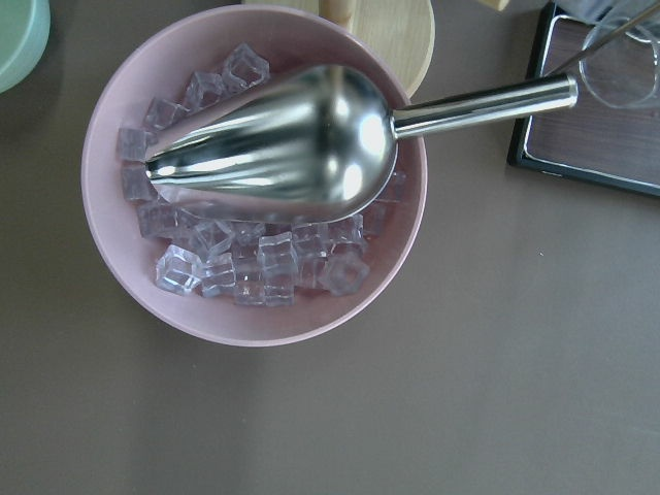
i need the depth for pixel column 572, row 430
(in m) 0.397 m
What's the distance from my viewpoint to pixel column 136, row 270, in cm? 29.1 cm
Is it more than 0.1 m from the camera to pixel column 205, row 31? Yes
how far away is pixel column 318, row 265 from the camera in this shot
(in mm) 322 mm
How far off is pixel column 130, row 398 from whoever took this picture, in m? 0.378 m
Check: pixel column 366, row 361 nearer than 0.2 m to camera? No
